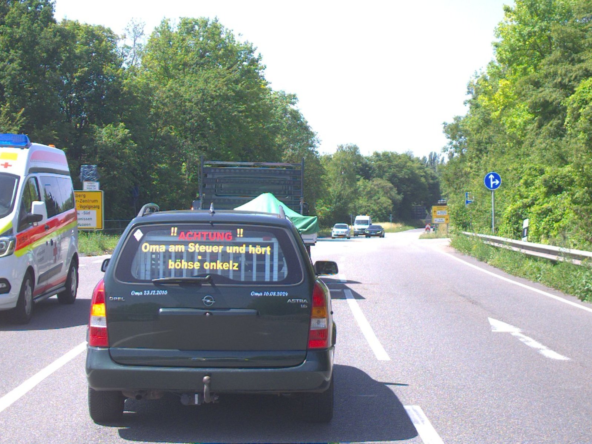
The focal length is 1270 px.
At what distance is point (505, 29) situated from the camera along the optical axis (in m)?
56.8

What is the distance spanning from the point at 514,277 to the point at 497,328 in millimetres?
12431

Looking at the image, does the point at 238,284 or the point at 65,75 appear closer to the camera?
the point at 238,284

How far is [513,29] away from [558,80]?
402cm

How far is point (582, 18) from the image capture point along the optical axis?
50.8m

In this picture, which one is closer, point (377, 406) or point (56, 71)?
point (377, 406)

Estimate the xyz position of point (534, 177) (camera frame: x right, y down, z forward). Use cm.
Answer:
(833, -154, 4441)

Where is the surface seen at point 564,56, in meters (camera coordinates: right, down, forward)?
(10.36, -6.36, 49.01)

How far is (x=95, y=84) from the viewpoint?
78.4 m

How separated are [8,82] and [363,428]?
6622 centimetres

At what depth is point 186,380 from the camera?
7.83 meters

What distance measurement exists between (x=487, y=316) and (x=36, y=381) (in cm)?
897

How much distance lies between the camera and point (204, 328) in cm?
783

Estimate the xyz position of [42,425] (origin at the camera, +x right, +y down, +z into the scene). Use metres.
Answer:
(-1.67, 1.33, 8.35)

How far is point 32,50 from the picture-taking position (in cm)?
6547

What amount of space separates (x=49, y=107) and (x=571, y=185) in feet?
113

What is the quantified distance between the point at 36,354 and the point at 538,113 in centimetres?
4330

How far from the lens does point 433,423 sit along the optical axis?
8849 mm

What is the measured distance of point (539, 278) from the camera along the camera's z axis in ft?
91.2

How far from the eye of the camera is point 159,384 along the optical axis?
7776 millimetres

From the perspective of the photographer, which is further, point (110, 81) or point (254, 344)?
point (110, 81)

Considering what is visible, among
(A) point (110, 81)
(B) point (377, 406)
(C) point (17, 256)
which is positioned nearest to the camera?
(B) point (377, 406)

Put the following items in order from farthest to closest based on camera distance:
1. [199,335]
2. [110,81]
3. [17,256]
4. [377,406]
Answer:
[110,81] > [17,256] > [377,406] > [199,335]
